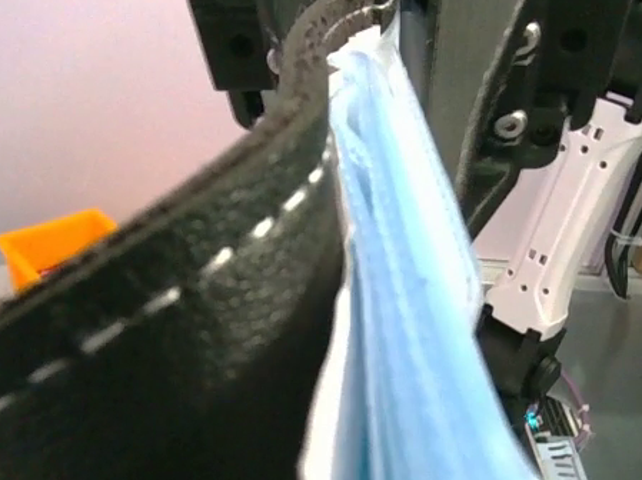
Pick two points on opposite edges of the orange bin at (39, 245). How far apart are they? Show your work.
Real size ≈ 13.0 cm
Edges: (7, 264), (111, 219)
Size in the image = √((111 − 7)² + (264 − 219)²) = 113 px
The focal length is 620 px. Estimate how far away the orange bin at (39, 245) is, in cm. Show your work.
Distance = focal length × real size ÷ size in the image = 620 × 13.0 ÷ 113 = 71.3 cm
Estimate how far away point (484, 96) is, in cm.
10.6
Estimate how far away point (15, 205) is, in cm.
79.2
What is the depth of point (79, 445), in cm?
4.6
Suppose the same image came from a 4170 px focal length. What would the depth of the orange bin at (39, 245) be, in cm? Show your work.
Distance = focal length × real size ÷ size in the image = 4170 × 13.0 ÷ 113 = 479.7 cm
